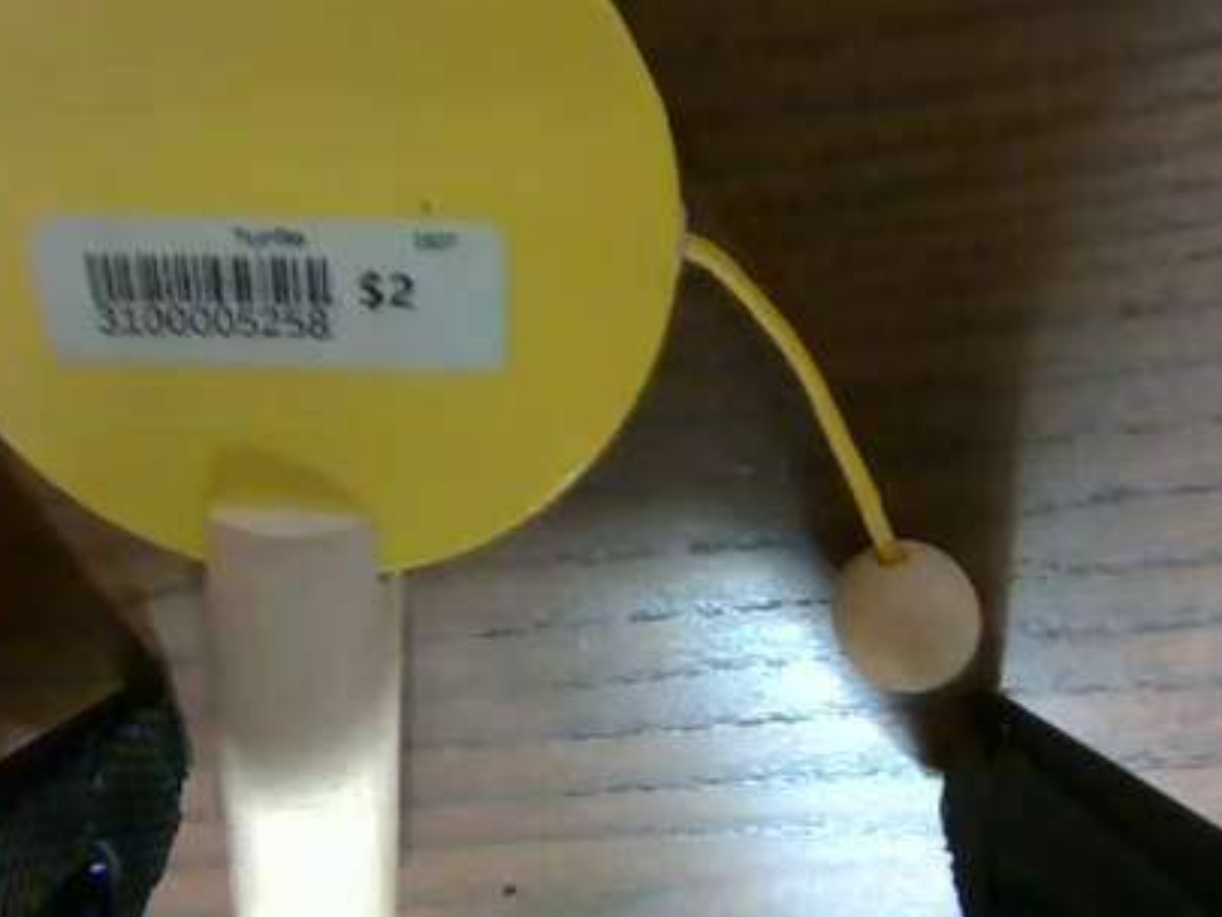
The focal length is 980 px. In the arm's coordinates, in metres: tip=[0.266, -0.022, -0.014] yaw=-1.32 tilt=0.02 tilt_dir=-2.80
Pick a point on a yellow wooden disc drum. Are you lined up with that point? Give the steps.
Yellow wooden disc drum: at (273, 37)
Where the gripper would land: (538, 746)
Offset right in the image: about -0.015 m
Offset up in the image: about 0.067 m
Image right, in the arm's axes = (cos(yaw), sin(yaw)) = (cos(-1.32), sin(-1.32)) = (0.248, -0.969)
Image up, in the arm's axes = (-sin(yaw), cos(yaw)) = (0.969, 0.248)
Move = offset right * image right + offset up * image up = -0.015 * (0.248, -0.969) + 0.067 * (0.969, 0.248) = (0.061, 0.031) m
Goal = tip + move = (0.266, -0.022) + (0.061, 0.031) = (0.327, 0.009) m
Length of the move = sqrt(0.061^2 + 0.031^2) = 0.068 m
Lined up (within 0.02 m)? 0.068 >= 0.02, so no
